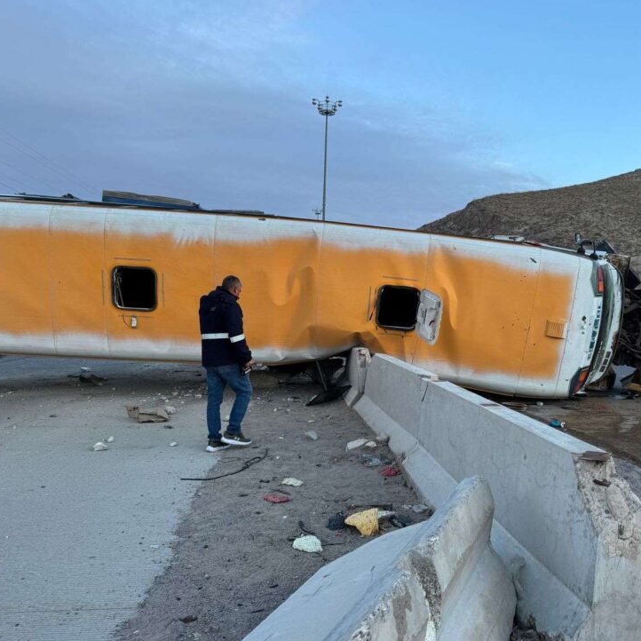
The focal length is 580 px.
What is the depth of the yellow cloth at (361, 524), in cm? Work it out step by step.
Edge pixels: (344, 522), (378, 522)
True size ≈ 22.3 cm
Size in the image = 378 - 344 = 34 px
Depth = focal length × true size / size in the image = 580 × 22.3 / 34 = 380.4 cm
